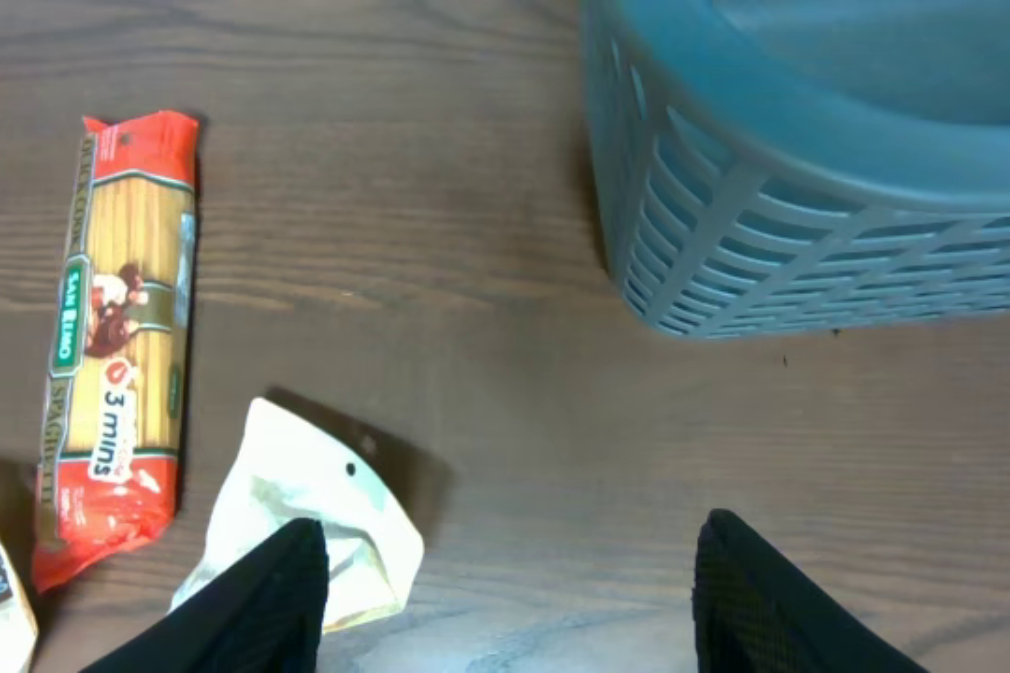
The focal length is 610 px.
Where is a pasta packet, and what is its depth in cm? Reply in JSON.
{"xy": [118, 356], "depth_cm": 36.5}
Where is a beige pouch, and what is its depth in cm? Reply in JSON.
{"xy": [300, 477], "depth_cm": 35.5}
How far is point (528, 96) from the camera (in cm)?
43.8
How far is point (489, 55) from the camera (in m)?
0.449
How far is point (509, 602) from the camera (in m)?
0.348
